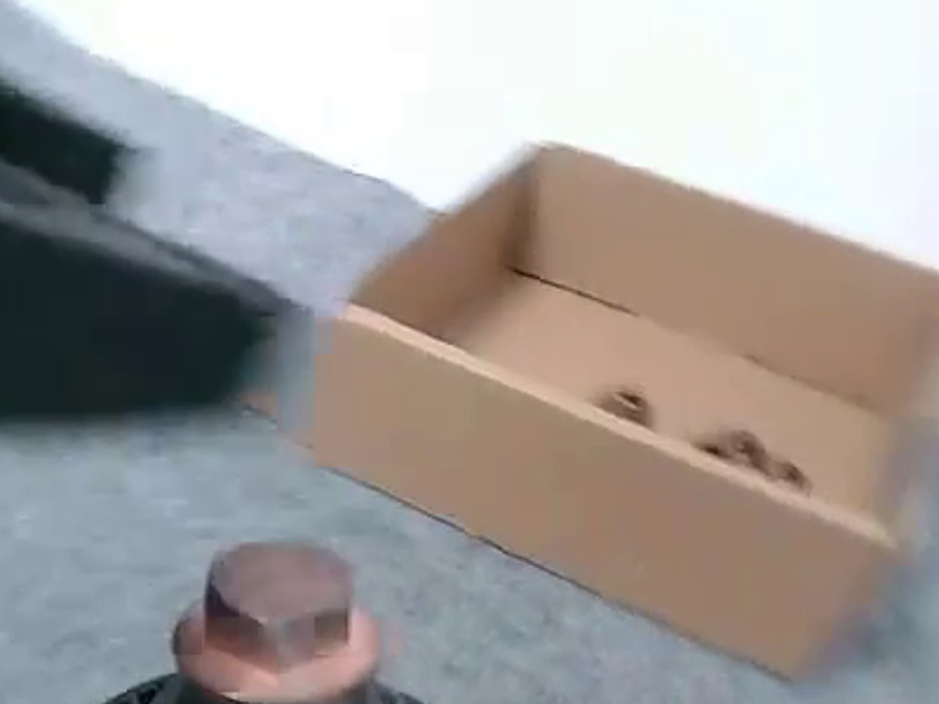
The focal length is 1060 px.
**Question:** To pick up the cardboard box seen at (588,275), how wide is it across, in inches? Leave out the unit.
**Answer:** 7.8

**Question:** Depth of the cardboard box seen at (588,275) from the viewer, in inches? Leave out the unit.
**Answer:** 19.5

